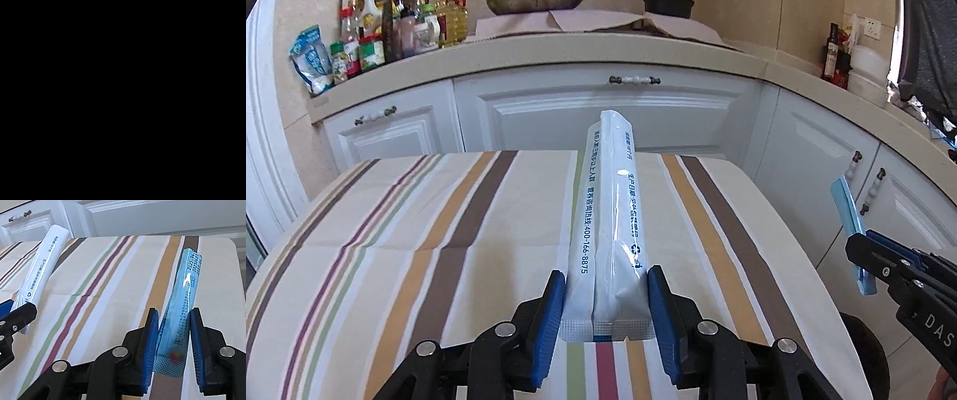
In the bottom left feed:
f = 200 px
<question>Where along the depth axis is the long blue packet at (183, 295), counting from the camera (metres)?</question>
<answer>About 0.122 m.</answer>
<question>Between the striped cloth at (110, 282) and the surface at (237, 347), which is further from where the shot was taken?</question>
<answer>The striped cloth at (110, 282).</answer>
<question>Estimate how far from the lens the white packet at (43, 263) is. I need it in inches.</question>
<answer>About 8.2 in.</answer>
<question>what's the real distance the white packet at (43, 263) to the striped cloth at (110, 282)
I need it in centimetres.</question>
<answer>About 13.9 cm.</answer>
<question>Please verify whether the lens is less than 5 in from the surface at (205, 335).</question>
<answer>Yes.</answer>
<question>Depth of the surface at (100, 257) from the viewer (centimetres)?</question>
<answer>About 40.5 cm.</answer>
